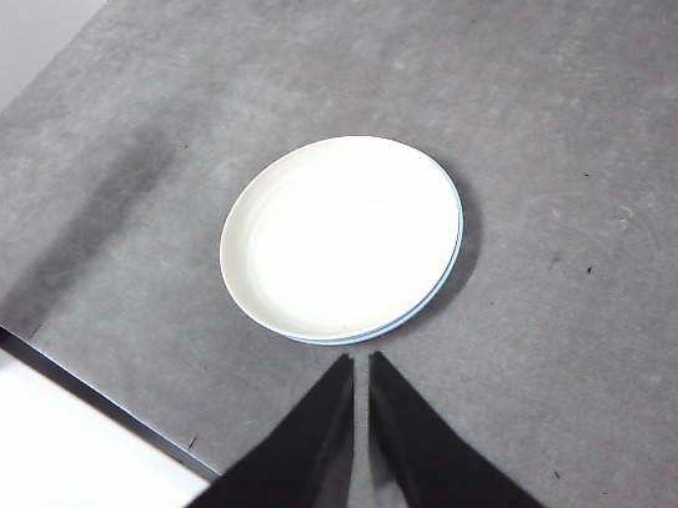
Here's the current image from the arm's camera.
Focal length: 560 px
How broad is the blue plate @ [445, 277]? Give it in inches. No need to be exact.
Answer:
I'd say 8 inches.
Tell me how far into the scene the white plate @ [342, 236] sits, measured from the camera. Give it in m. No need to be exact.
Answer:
It's 0.49 metres away.
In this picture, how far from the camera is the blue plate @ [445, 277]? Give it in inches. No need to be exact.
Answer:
Maybe 17 inches.
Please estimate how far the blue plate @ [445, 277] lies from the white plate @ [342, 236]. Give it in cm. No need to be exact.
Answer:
Roughly 10 centimetres in a straight line.
